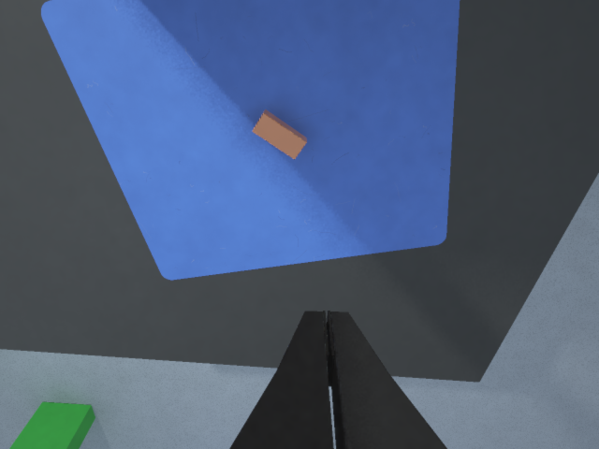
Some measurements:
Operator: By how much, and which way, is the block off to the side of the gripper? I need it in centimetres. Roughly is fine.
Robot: left by 3cm
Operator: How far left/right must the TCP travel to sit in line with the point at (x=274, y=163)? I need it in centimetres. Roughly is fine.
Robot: left by 4cm
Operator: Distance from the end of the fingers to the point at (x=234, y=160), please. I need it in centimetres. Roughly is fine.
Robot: 32cm
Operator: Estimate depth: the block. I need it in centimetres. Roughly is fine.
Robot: 37cm
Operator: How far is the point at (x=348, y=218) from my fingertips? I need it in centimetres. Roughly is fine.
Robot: 33cm
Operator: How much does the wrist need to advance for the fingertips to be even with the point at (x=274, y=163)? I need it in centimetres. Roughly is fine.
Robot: 30cm
